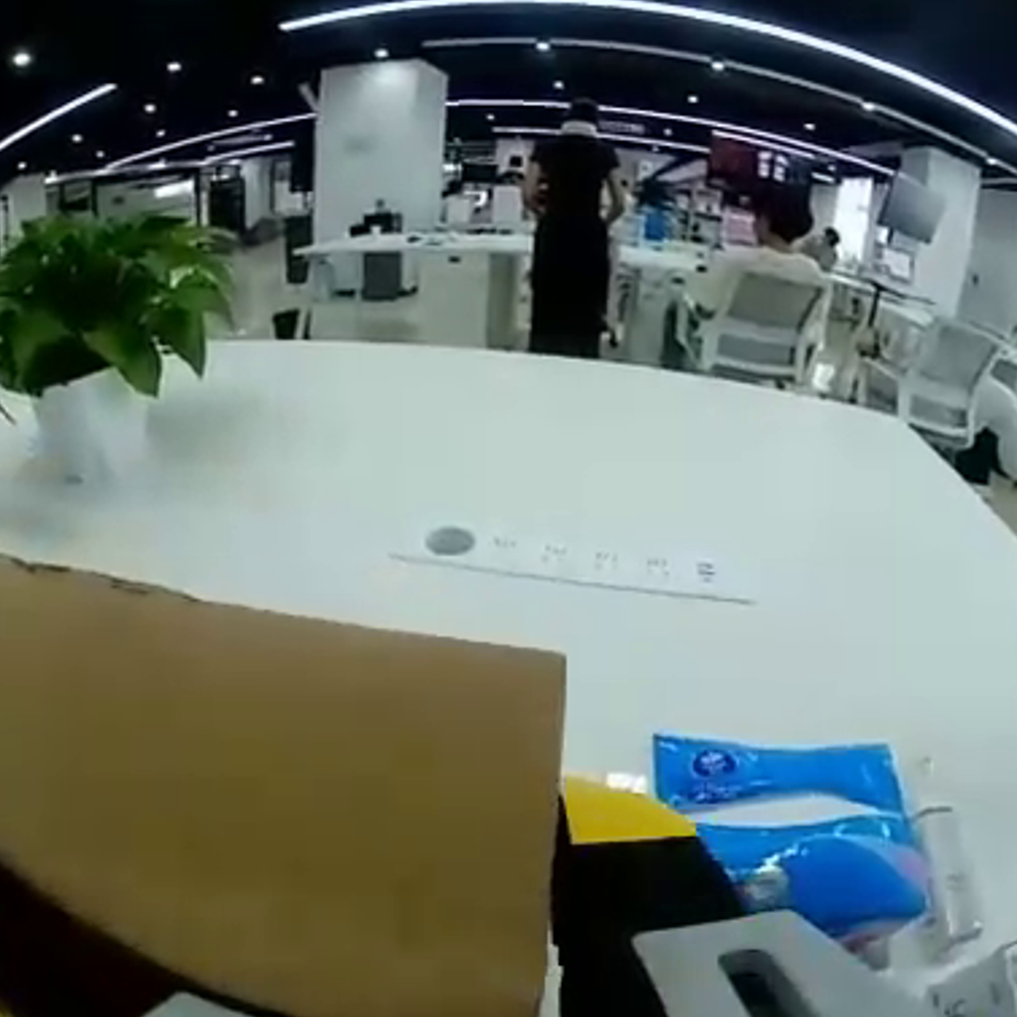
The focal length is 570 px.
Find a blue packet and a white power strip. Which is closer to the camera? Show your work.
Blue packet: at (700, 770), depth ≈ 22.5 cm
White power strip: at (446, 546), depth ≈ 45.7 cm
Depths: 22.5 < 45.7
Closer: blue packet
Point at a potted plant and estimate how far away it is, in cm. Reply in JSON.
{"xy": [82, 308], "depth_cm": 40.2}
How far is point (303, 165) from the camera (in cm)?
456.3
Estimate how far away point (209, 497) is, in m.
0.499
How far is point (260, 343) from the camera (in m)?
0.977
